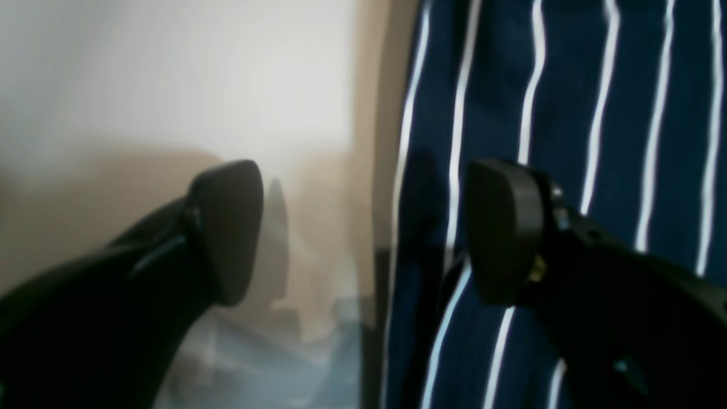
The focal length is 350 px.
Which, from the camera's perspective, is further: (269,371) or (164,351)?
(269,371)

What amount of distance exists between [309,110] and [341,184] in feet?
0.092

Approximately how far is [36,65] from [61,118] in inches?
0.76

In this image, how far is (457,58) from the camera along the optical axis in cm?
11.9

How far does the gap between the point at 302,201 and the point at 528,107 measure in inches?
3.52

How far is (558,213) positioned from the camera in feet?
0.235

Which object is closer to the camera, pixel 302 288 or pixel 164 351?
pixel 164 351

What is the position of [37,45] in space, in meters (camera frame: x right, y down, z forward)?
(-0.111, -0.054, 0.116)

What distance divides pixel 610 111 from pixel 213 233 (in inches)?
5.55

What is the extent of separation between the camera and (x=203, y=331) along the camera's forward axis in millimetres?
126

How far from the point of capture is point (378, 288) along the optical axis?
0.125 m

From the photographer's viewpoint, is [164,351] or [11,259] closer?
[164,351]

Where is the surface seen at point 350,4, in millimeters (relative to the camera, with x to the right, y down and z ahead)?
(-4, -68, 116)

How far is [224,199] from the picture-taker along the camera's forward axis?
0.268ft

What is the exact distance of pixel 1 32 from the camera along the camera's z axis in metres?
0.116

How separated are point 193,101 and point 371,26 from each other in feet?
0.217

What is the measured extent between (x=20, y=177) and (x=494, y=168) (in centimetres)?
15.6

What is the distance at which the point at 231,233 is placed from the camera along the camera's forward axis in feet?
0.279

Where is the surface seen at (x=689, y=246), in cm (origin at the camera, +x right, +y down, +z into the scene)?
(12.6, 1.6, 12.8)

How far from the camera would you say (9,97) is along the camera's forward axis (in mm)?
118

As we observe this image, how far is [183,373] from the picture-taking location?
128mm
